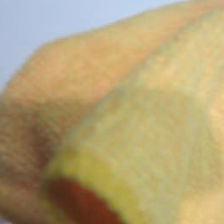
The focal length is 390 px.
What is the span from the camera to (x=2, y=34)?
19.9cm

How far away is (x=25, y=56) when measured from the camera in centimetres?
19.5

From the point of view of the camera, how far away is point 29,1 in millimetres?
203

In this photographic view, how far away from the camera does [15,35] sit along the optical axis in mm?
198

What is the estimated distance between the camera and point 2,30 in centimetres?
20.0

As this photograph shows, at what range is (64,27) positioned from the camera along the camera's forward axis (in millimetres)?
198

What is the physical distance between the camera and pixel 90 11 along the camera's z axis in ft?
0.66

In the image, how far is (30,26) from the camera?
0.654ft
